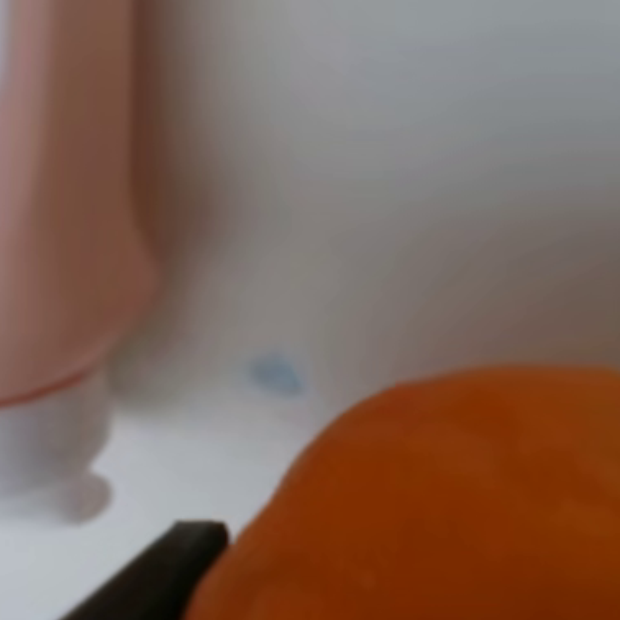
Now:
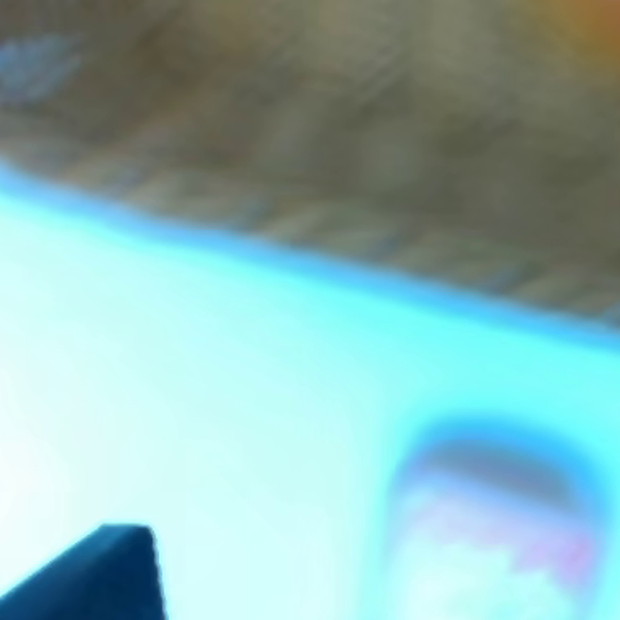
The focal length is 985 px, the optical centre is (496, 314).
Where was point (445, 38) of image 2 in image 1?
out of view
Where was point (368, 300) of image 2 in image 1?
out of view
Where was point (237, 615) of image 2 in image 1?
out of view
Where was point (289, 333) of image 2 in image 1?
out of view
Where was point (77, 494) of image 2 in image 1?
out of view
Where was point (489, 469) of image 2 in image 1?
out of view
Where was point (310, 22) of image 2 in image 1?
out of view
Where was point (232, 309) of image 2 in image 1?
out of view
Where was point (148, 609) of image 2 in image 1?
on the gripper
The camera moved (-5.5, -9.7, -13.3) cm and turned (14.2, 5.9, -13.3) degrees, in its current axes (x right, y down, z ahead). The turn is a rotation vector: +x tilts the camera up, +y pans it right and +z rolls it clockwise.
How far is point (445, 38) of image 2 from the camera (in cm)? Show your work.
Match in image 1: out of view, so can't triangulate
Estimated depth ≈ 24.8 cm
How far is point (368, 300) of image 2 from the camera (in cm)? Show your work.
Match in image 1: out of view, so can't triangulate
Estimated depth ≈ 26.6 cm
